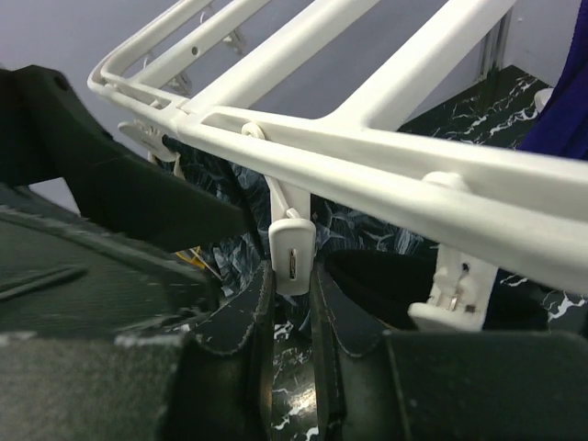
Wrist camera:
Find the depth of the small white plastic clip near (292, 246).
About 0.122 metres
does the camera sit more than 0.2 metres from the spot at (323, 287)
Nope
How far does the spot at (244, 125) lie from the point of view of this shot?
About 0.123 metres
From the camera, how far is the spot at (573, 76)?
About 0.326 metres
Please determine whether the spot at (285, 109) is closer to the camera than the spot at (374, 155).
Nope
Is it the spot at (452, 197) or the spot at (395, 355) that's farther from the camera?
The spot at (452, 197)
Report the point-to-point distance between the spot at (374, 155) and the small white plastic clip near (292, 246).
About 0.045 metres
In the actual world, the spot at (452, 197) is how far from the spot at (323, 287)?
About 0.051 metres
